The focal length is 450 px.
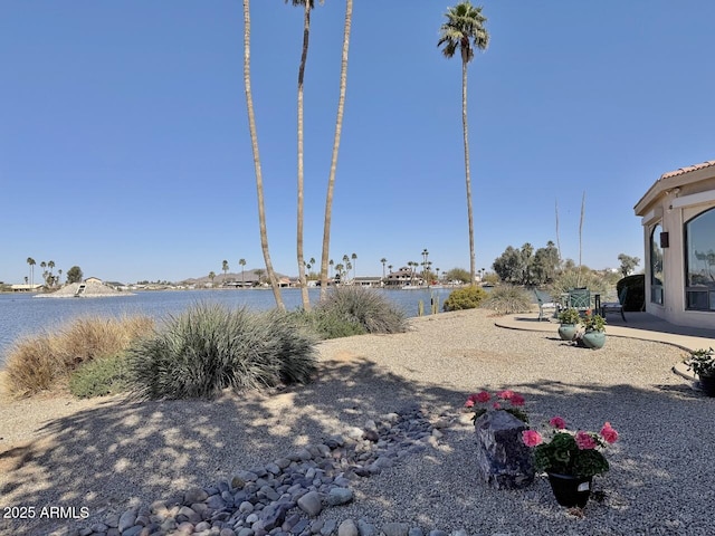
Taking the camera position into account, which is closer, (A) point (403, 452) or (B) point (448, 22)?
(A) point (403, 452)

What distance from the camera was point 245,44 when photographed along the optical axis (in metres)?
11.9

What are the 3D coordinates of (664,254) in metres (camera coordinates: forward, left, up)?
(10.70, -7.27, 0.33)

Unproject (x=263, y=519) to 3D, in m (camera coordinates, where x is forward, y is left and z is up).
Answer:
(2.72, 0.57, -1.52)

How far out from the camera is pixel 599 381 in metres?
5.77

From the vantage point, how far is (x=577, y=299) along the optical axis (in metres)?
10.9

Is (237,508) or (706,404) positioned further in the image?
(706,404)

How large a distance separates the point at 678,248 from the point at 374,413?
884cm

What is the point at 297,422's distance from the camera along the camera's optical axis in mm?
4523

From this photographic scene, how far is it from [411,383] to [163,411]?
3.06 meters

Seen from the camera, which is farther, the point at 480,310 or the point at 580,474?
the point at 480,310

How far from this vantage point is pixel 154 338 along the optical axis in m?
5.93

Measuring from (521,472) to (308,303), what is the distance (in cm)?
942

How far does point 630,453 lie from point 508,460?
1.15 metres

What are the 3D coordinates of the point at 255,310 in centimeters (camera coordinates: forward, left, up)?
(708, 160, -67)

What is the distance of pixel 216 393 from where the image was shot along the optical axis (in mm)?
5316

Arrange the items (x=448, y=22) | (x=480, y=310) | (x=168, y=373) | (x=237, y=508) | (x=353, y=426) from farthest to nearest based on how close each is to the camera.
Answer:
(x=448, y=22) → (x=480, y=310) → (x=168, y=373) → (x=353, y=426) → (x=237, y=508)

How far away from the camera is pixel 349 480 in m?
3.23

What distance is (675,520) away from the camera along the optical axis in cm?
237

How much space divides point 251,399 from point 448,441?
246 centimetres

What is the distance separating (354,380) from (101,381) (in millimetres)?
3612

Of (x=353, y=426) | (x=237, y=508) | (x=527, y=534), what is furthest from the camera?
(x=353, y=426)

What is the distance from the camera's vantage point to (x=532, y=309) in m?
15.9
